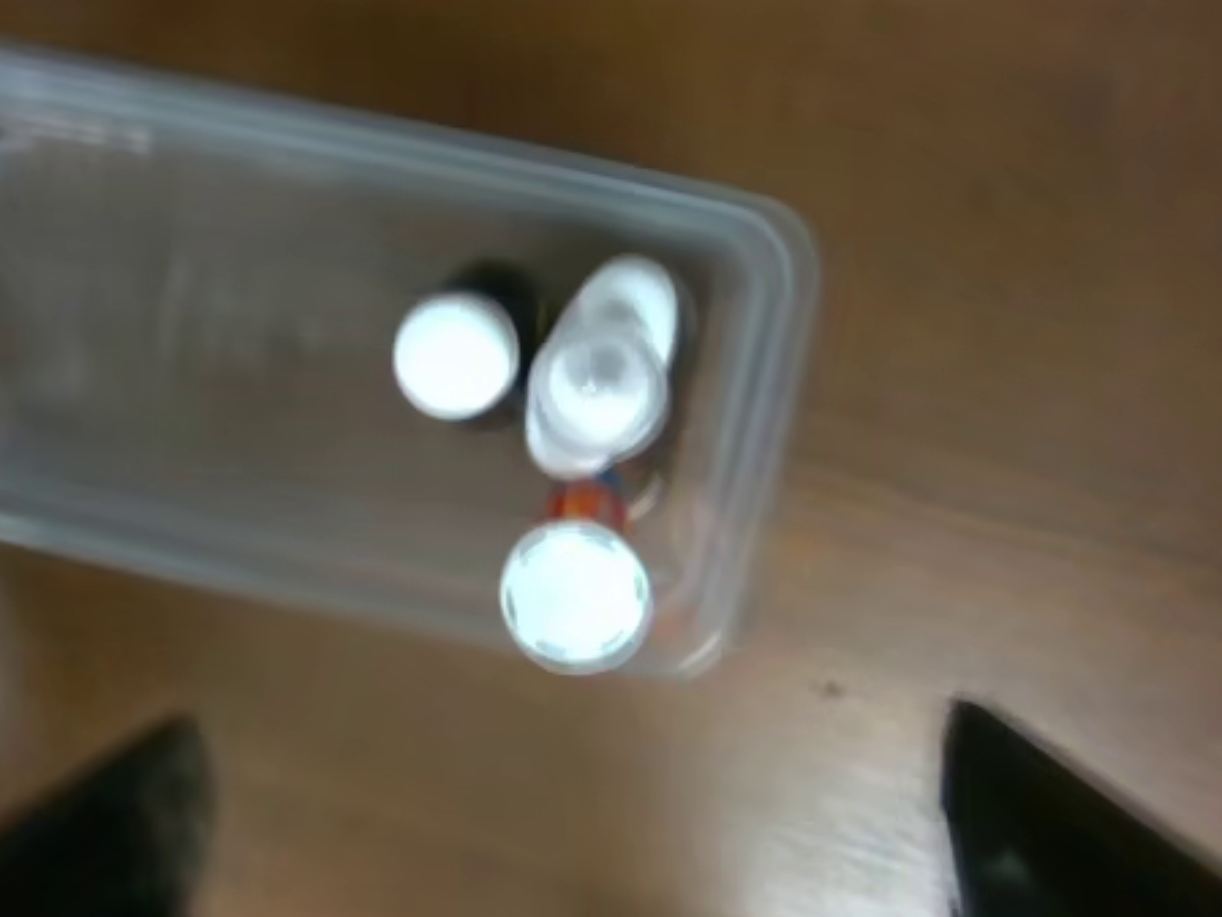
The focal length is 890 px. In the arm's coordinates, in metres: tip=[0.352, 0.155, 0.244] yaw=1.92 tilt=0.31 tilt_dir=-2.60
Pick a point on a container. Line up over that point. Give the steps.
Container: at (53, 273)
Where the gripper would land: (571, 531)
Offset right in the picture ≈ -0.208 m
Offset up in the picture ≈ 0.067 m
Picture right, in the arm's axes = (cos(yaw), sin(yaw)) = (cos(1.92), sin(1.92)) = (-0.342, 0.940)
Picture up, in the arm's axes = (-sin(yaw), cos(yaw)) = (-0.940, -0.342)
Move = offset right × picture right + offset up × picture up = -0.208 × (-0.342, 0.940) + 0.067 × (-0.940, -0.342) = (0.008, -0.218) m
Goal = tip + move = (0.352, 0.155) + (0.008, -0.218) = (0.360, -0.063) m
Distance to move = √(0.008² + (-0.218)²) = 0.218 m
Lined up before moving (within 0.02 m)? 0.218 ≥ 0.02, so no
